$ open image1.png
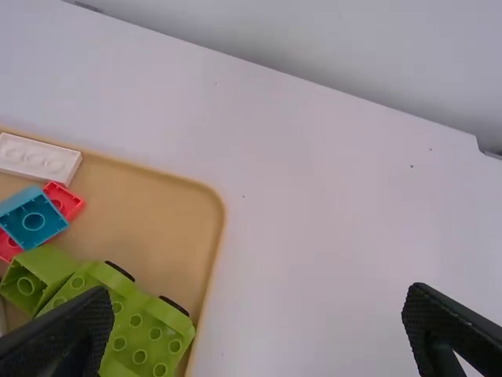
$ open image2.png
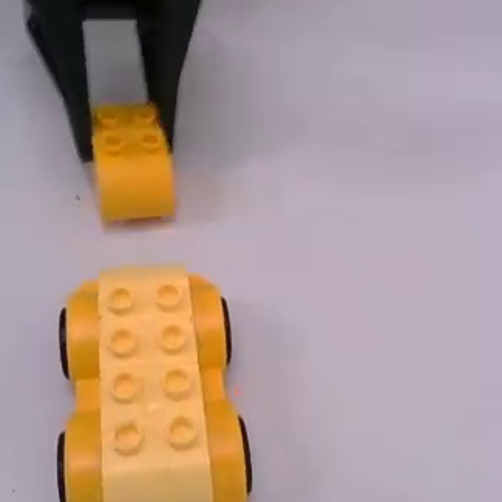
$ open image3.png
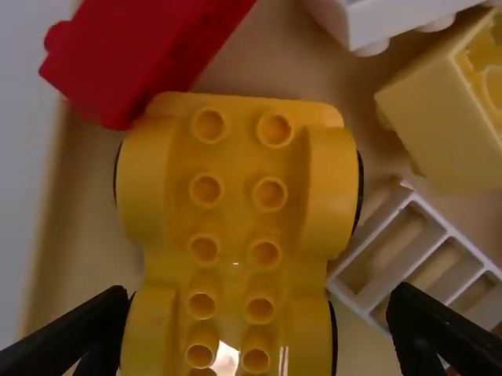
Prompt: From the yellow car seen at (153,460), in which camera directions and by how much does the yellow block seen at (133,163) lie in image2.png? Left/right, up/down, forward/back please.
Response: 0.6 inches left / 4.0 inches up / 3.2 inches forward

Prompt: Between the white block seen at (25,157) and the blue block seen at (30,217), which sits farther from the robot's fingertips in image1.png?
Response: the white block

